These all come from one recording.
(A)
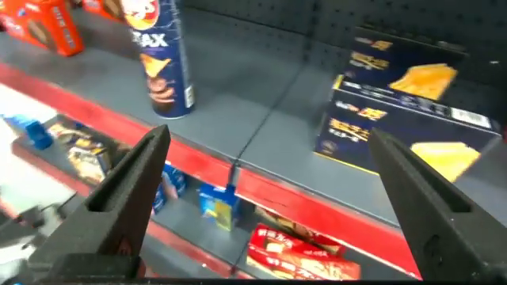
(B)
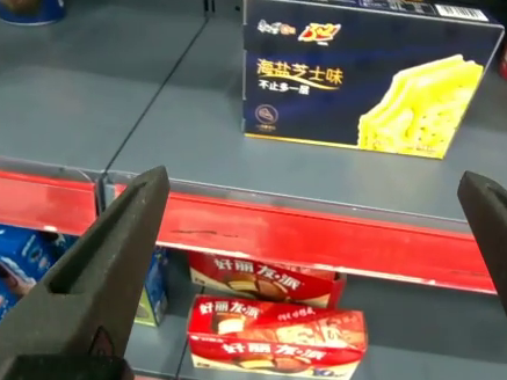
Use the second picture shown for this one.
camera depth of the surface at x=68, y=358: 6.4 centimetres
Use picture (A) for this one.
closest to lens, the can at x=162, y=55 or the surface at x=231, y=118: The can at x=162, y=55
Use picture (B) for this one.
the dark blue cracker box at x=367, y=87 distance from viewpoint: 27.1 centimetres
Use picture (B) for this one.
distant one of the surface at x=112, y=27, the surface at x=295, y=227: The surface at x=112, y=27
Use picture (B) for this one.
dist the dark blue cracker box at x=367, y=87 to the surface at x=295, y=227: 11.4 centimetres
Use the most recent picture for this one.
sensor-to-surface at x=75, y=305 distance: 7.6 centimetres
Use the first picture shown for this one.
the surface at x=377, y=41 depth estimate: 44.2 centimetres
